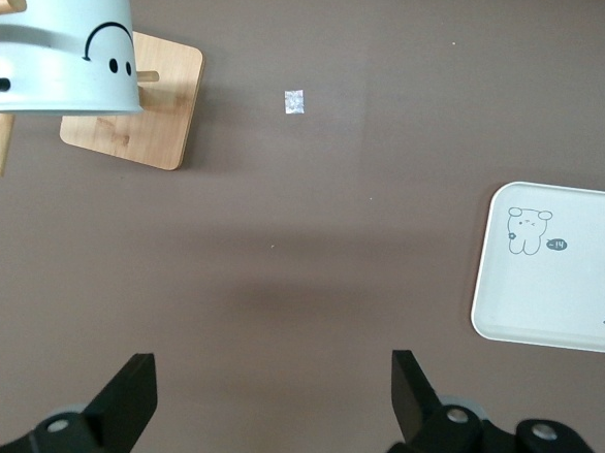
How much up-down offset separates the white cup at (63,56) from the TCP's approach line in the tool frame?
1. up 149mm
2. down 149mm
1.
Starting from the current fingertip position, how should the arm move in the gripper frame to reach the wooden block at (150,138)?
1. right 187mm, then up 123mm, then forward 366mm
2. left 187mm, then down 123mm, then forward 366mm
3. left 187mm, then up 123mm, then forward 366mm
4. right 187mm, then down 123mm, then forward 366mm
3.
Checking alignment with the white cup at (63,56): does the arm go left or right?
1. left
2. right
1.
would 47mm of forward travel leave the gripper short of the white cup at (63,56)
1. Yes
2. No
1.
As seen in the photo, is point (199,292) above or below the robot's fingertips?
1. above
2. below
1.
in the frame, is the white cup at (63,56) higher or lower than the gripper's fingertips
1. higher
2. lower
1.
